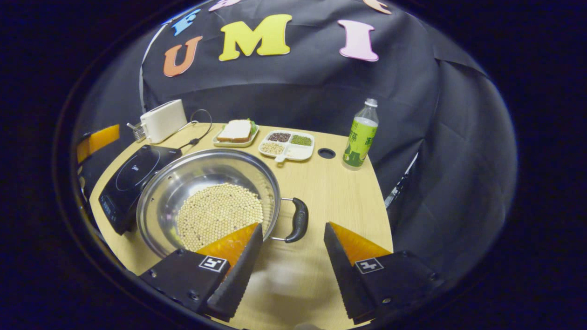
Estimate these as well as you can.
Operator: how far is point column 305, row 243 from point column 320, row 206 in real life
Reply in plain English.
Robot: Around 97 mm.
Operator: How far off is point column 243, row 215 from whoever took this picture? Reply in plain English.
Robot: I'd estimate 243 mm.
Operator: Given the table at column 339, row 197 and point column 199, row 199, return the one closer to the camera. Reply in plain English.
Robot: That would be point column 199, row 199.
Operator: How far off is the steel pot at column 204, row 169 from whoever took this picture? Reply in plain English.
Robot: Close to 295 mm.
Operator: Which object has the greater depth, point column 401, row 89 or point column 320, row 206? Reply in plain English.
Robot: The farther one is point column 401, row 89.
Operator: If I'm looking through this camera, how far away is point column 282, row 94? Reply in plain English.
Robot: I'd say 612 mm.
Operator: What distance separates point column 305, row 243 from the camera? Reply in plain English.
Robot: That's 226 mm.
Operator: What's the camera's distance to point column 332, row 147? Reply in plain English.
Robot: Looks like 496 mm.
